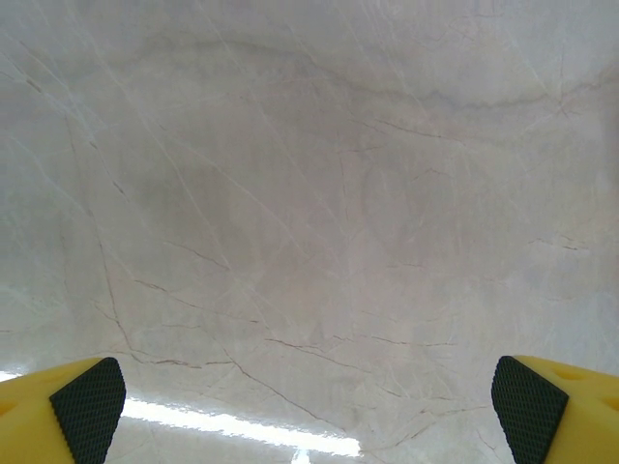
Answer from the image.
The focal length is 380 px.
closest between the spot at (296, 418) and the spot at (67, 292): the spot at (67, 292)
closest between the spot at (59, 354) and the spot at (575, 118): the spot at (59, 354)
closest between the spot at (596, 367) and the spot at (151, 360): the spot at (151, 360)
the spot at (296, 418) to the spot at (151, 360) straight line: 0.063 meters
